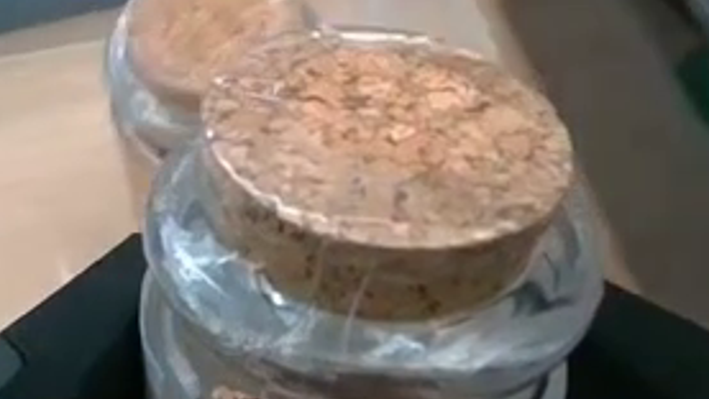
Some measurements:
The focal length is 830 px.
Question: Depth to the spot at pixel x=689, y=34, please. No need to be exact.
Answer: Around 15cm.

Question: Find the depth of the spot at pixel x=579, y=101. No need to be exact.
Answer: Around 20cm.

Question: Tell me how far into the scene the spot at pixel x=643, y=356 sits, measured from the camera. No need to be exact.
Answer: Around 8cm.

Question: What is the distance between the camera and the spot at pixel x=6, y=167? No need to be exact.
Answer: Around 19cm.

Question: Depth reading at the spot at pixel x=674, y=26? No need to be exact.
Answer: Around 16cm.

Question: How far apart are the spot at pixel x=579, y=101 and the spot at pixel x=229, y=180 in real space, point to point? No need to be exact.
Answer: Around 15cm.

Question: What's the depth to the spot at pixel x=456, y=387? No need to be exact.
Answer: Around 7cm.

